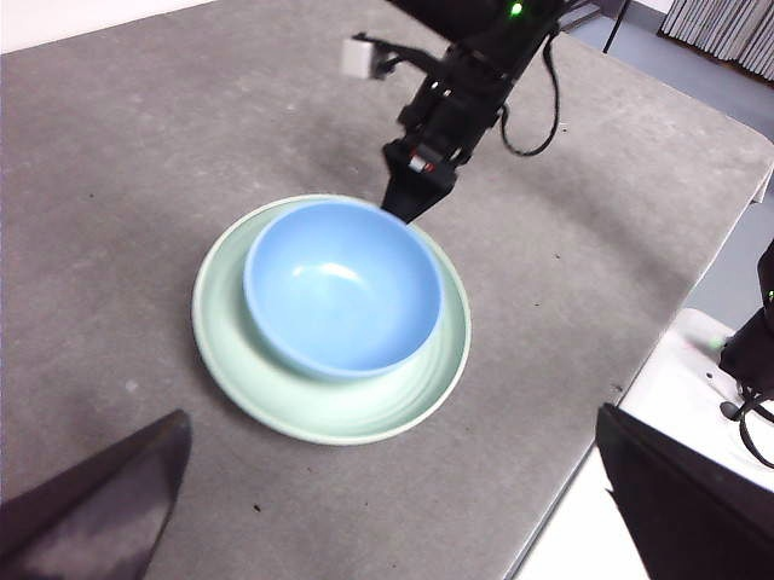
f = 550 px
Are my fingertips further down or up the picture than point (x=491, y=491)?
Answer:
up
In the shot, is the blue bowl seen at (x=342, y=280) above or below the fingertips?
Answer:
above
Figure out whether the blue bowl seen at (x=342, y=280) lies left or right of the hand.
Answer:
left
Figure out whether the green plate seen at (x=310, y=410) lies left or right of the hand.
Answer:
left
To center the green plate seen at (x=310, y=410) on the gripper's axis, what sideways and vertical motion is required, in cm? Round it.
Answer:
left: 6, down: 15
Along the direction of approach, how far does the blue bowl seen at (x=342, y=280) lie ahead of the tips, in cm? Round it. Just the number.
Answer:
33
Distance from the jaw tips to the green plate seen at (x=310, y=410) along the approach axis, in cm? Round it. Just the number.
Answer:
24
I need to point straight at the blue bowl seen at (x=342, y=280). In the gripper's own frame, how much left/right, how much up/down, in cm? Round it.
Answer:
left: 5, down: 8
